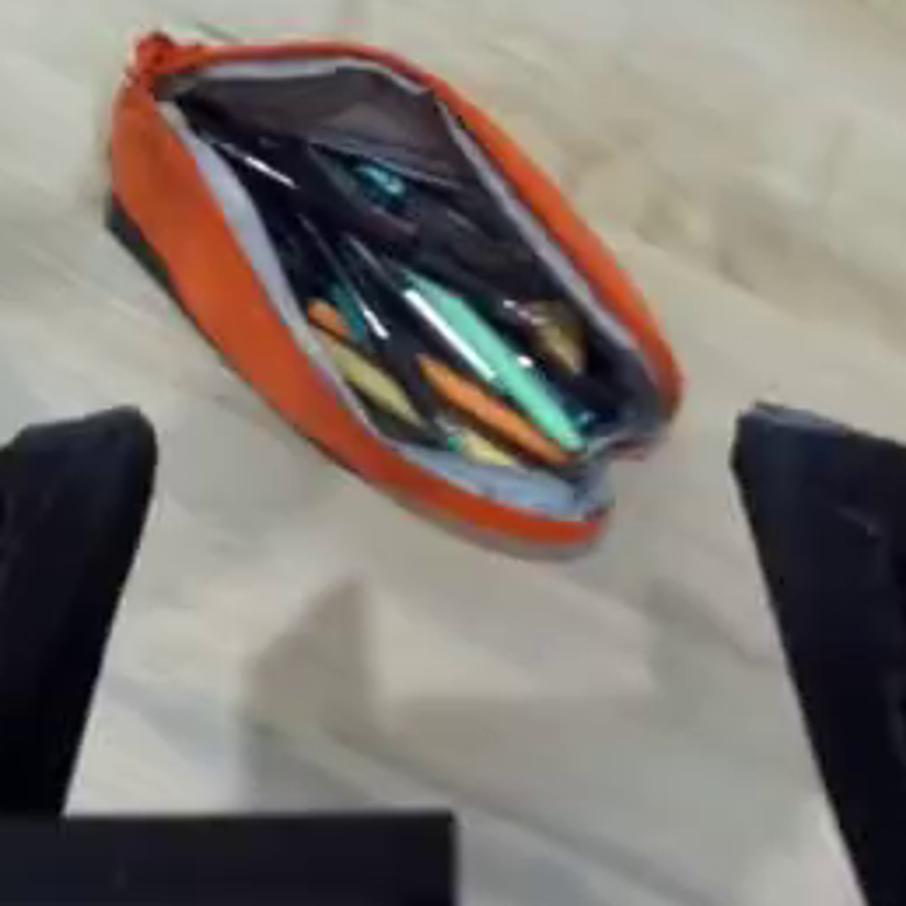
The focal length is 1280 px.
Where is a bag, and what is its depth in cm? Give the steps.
Location: (390, 281)
Edge pixels: (152, 35), (607, 490)
Size in the image = √((607 − 152)² + (490 − 35)²) = 643 px
Physical size ≈ 22.1 cm
Depth = focal length × physical size / size in the image = 1280 × 22.1 / 643 = 44.0 cm
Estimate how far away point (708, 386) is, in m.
0.499
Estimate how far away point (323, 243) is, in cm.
45.7
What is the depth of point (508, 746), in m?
0.461
